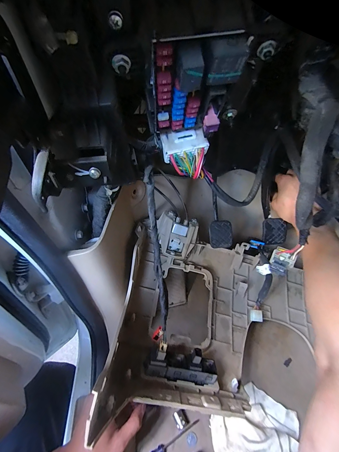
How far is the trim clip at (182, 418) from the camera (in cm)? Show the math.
Endpoints: (176, 410), (184, 428)
True size ≈ 3.7 cm
Size in pixels = √((184 - 176)² + (428 - 410)²) = 20 px
Focal length ≈ 220 px
Depth = focal length · true size / size in pixels = 220 · 3.7 / 20 = 40.7 cm
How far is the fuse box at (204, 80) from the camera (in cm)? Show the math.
Endpoints: (208, 33), (193, 178)
True size ≈ 13.9 cm
Size in pixels = √((208 - 193)² + (178 - 33)²) = 146 px
Depth = focal length · true size / size in pixels = 220 · 13.9 / 146 = 20.9 cm
